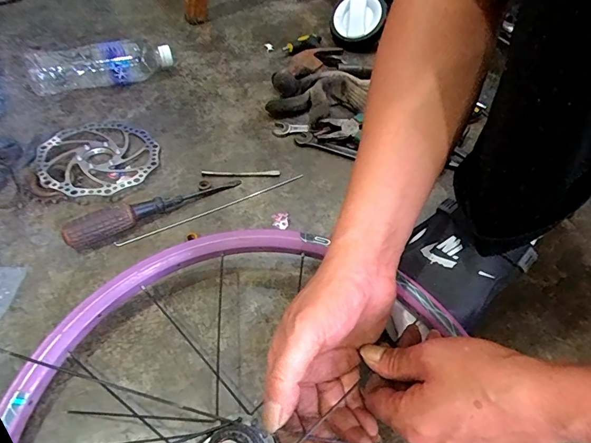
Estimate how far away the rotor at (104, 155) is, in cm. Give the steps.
Endpoints: (33, 162), (159, 159)
True span ~ 17.0 cm
Span in the image = sqrt((159 - 33)**2 + (162 - 159)**2) = 126 px
Focal length ~ 390 px
Distance from the camera = focal length * true span / span in the image = 390 * 17.0 / 126 = 52.6 cm
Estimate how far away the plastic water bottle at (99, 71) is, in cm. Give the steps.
Endpoints: (28, 76), (173, 56)
True span ~ 22.9 cm
Span in the image = sqrt((173 - 28)**2 + (76 - 56)**2) = 146 px
Distance from the camera = focal length * true span / span in the image = 390 * 22.9 / 146 = 61.2 cm
